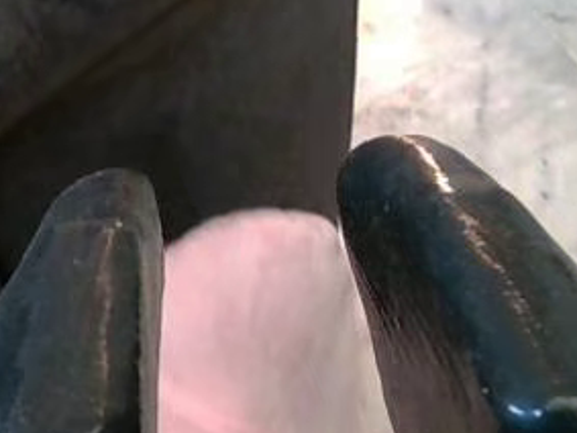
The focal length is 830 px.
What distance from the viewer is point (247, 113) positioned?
0.410 metres

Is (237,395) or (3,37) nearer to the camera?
(3,37)

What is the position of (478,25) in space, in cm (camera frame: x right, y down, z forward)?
(25.1, -26.0, 116.2)

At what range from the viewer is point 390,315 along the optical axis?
0.087 metres

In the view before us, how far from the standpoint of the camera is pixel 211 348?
379 millimetres

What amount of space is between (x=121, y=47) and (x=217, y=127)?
3.02 inches

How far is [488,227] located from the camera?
7.4 cm

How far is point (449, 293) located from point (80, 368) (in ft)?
0.100

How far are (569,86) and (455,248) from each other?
3.387ft

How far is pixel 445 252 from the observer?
0.073 meters

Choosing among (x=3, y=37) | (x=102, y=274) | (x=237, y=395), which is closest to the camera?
(x=102, y=274)

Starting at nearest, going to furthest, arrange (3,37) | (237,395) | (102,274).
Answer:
(102,274)
(3,37)
(237,395)

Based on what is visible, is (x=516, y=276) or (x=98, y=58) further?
(x=98, y=58)

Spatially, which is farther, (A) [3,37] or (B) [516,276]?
(A) [3,37]

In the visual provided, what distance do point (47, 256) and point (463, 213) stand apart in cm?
3.7

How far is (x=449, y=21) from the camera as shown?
1178 millimetres

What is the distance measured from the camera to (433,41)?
3.747 ft

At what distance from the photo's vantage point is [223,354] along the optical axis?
37.9 cm

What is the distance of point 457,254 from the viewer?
2.83 inches

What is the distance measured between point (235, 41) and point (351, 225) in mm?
291

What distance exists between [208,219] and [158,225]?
0.336m

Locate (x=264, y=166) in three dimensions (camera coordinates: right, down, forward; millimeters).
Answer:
(-14, -27, 438)

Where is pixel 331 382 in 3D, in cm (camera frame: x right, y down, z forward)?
(2.0, 8.0, 40.9)
